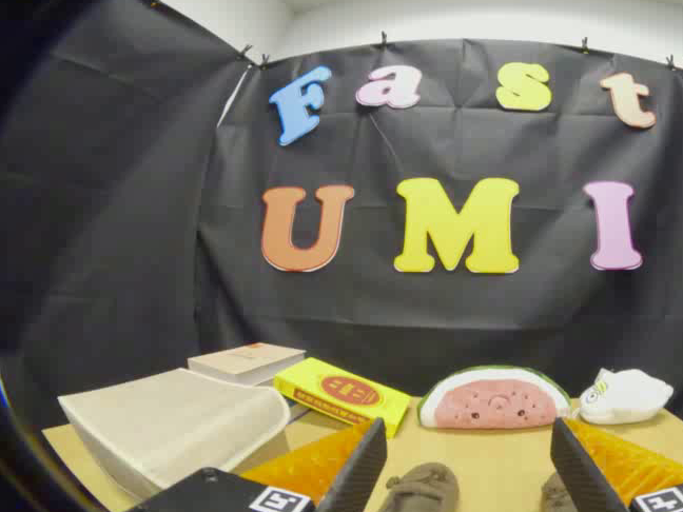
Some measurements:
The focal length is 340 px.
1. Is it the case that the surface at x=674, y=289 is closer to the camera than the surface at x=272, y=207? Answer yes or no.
yes
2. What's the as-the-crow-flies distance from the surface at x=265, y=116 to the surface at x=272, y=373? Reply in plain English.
The 3D distance between the surface at x=265, y=116 and the surface at x=272, y=373 comes to 108.0 centimetres.
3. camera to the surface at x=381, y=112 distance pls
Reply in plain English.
The distance between the lens and the surface at x=381, y=112 is 106.6 centimetres.
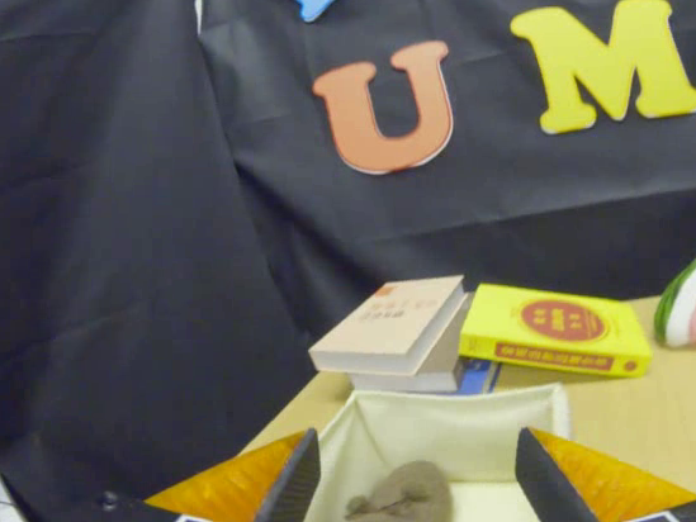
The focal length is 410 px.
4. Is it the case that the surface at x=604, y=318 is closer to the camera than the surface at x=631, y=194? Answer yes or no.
yes
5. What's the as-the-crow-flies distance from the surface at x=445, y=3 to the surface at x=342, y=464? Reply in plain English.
The 3D distance between the surface at x=445, y=3 and the surface at x=342, y=464 comes to 96.2 centimetres.
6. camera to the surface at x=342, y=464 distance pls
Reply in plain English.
The distance between the lens and the surface at x=342, y=464 is 31.4 centimetres.
